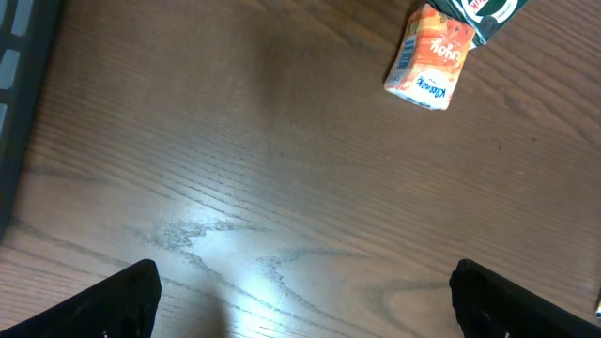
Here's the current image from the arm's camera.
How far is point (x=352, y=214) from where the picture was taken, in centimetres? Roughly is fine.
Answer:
29
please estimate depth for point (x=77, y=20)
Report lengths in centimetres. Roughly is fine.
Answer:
24
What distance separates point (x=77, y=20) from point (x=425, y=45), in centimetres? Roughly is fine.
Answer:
28
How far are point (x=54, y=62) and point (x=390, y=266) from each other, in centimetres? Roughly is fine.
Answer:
34
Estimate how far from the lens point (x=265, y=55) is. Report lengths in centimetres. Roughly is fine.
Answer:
26
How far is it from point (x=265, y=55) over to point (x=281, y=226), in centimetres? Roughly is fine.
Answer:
15
